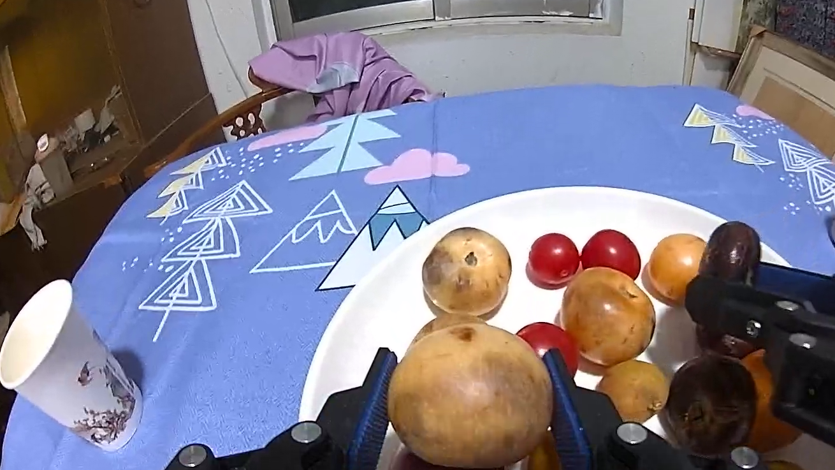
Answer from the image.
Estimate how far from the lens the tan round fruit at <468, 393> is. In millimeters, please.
86
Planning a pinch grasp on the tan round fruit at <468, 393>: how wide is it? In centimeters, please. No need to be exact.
4
